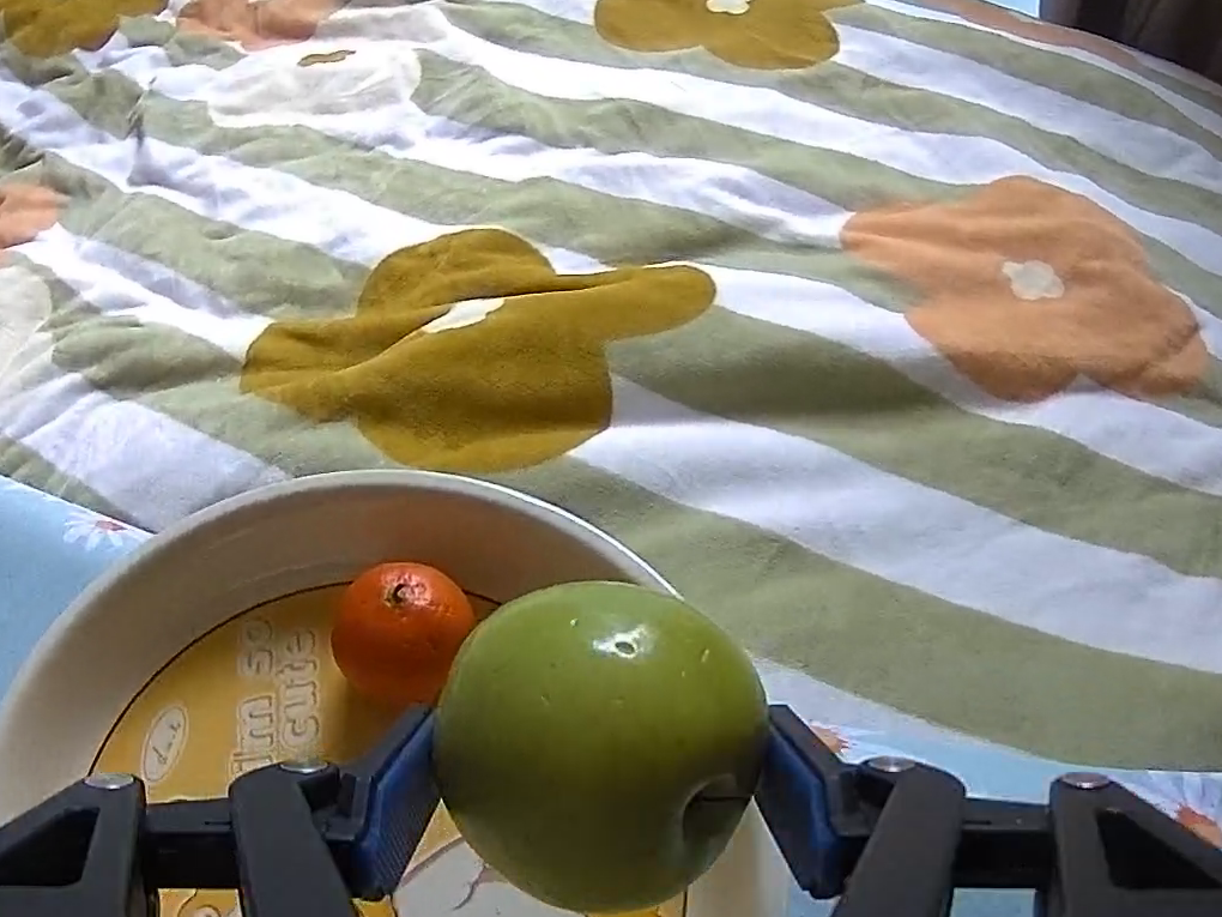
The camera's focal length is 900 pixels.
Question: The green apple — how wide is it in reality?
Answer: 4.6 cm

Question: Need the closer of the tangerine and the green apple to the camera.
Answer: the green apple

